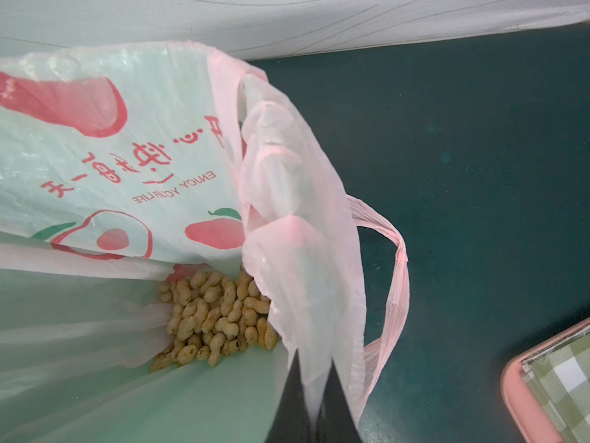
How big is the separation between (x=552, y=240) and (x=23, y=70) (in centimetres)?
47.1

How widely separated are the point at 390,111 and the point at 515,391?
34.6 centimetres

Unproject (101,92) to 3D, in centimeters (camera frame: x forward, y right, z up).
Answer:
(11.9, -8.6, 5.4)

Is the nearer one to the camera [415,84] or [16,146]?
[16,146]

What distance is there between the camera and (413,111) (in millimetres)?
354

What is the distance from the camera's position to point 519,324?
283 mm

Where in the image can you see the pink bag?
(290, 230)

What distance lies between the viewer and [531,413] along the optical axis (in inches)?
10.19

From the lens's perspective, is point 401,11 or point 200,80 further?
point 401,11

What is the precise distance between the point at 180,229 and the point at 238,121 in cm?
13.9

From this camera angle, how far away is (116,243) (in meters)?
0.213

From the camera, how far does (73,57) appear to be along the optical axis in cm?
11.4

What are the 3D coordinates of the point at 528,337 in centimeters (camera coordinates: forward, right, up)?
(27.8, 26.5, -12.3)

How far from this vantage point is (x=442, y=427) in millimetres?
278

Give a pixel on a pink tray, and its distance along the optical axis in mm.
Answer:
[521,392], 264 mm

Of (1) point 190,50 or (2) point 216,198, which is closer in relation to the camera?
(1) point 190,50

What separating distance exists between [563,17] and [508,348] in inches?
17.41

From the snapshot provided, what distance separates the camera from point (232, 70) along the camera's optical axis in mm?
98

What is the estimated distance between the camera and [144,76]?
0.372 ft
